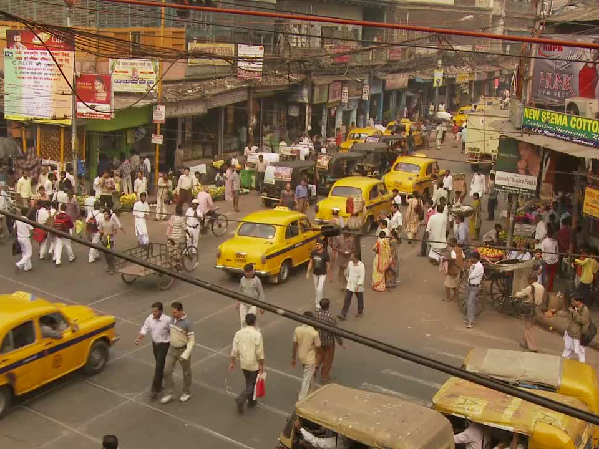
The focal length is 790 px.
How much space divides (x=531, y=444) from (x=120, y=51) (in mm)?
19412

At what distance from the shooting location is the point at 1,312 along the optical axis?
11.0m

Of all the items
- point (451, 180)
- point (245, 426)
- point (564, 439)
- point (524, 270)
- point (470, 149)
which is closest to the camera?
point (564, 439)

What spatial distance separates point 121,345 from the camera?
44.8 ft

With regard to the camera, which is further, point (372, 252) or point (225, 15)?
point (225, 15)

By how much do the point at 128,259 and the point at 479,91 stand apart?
215 feet

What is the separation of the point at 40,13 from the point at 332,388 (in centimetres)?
2677

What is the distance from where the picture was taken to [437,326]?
1580 centimetres

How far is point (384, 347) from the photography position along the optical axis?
4.76m

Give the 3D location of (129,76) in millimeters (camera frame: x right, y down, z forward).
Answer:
(-5733, -4997, 26449)

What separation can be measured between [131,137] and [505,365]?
21.9 m

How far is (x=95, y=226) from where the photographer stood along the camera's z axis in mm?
18706

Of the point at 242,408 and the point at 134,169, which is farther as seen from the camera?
the point at 134,169

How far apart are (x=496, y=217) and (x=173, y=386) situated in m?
17.3

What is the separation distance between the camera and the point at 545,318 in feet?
53.6

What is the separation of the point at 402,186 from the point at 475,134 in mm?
9143

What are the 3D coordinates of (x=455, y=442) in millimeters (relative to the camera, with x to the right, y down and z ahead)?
(1789, 2509, 9136)

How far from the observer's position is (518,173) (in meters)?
18.8

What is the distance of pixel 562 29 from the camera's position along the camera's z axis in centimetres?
2237

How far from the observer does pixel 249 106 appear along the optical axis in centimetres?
3539

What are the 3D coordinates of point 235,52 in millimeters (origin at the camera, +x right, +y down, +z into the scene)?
(-2648, -7114, 32591)

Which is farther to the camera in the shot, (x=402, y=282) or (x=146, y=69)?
(x=146, y=69)

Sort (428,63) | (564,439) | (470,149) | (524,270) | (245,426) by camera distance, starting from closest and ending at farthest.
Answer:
1. (564,439)
2. (245,426)
3. (524,270)
4. (470,149)
5. (428,63)
